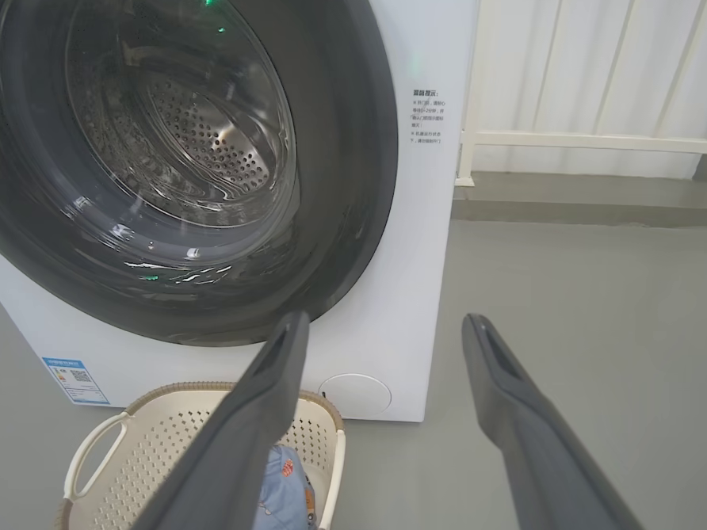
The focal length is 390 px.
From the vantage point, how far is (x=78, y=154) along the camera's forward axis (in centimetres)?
47.8

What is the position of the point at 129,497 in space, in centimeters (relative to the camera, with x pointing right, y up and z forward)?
(-28.2, -29.3, 47.8)

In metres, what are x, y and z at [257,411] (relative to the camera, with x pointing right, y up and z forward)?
(-0.019, -0.030, 0.078)

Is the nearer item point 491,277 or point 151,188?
point 151,188

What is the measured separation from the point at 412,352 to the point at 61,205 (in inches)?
17.39

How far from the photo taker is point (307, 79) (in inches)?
12.65

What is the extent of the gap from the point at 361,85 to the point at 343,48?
2.7 cm

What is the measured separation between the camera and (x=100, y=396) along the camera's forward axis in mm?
621

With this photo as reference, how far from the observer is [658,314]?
819 mm

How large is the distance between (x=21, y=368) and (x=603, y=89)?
163.4 centimetres

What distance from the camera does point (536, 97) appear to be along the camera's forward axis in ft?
4.029

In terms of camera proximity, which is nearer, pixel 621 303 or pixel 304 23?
pixel 304 23

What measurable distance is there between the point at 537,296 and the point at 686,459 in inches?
16.74

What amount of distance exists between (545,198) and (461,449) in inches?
35.68

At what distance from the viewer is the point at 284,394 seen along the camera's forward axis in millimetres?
86

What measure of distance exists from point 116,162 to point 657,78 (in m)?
1.428

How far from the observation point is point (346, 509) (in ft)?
1.662

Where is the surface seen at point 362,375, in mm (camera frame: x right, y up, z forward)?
(12, -155, 541)

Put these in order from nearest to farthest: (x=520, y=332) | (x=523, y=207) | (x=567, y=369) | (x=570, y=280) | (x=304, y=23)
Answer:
(x=304, y=23) < (x=567, y=369) < (x=520, y=332) < (x=570, y=280) < (x=523, y=207)

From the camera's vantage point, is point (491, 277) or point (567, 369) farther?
point (491, 277)

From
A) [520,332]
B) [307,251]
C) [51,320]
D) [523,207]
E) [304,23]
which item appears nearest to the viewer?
[304,23]

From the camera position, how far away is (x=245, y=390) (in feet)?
0.265

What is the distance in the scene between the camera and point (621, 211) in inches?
45.42
